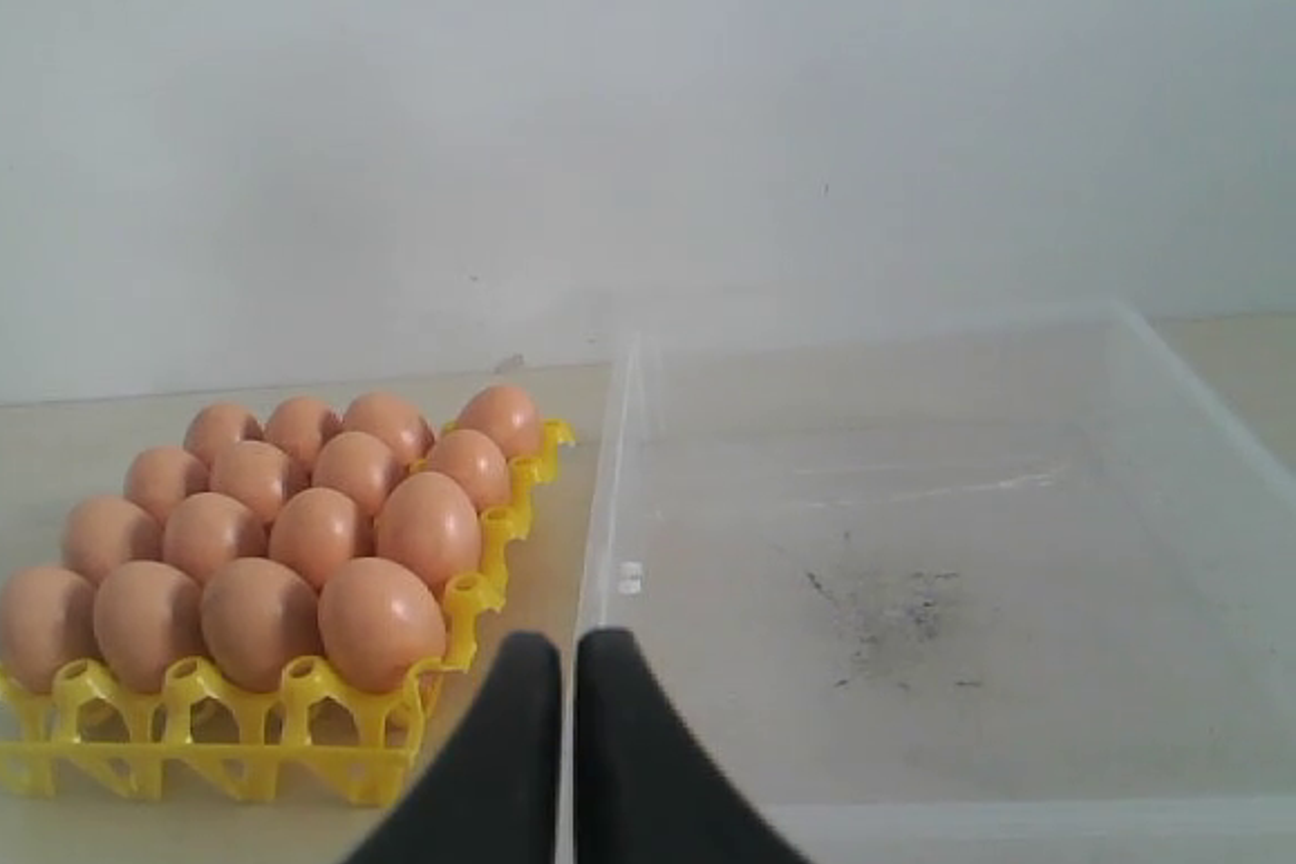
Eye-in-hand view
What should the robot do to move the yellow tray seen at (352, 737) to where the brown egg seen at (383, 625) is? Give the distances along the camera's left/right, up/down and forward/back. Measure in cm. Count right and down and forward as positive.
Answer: [1.6, -4.6, -2.2]
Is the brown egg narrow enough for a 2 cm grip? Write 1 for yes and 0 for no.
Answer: 0
